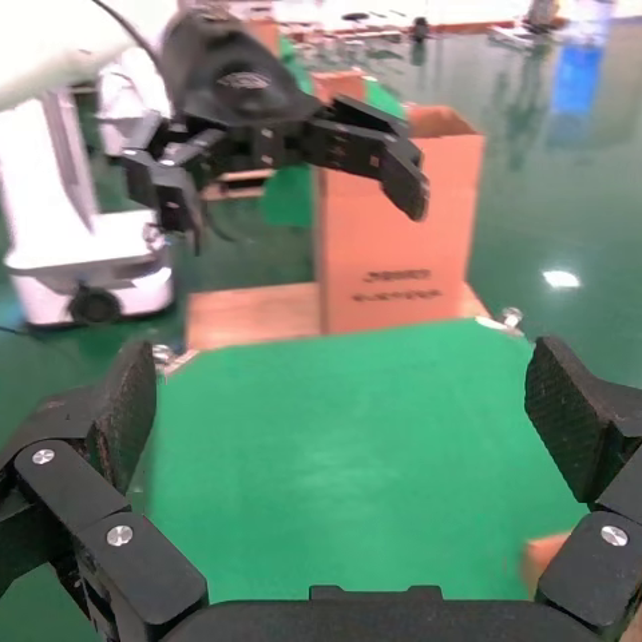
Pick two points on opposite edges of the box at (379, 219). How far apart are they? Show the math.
Real size ≈ 41.1 cm
Edge pixels: (316, 219), (474, 219)
Size in the image = 474 − 316 = 158 px
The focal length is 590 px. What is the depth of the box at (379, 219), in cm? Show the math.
Depth = focal length × real size / size in the image = 590 × 41.1 / 158 = 153.5 cm
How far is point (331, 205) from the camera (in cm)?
147.8
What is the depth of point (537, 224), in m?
2.628
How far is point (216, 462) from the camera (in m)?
0.766
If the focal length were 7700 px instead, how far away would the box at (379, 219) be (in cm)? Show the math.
Depth = focal length × real size / size in the image = 7700 × 41.1 / 158 = 2003.0 cm
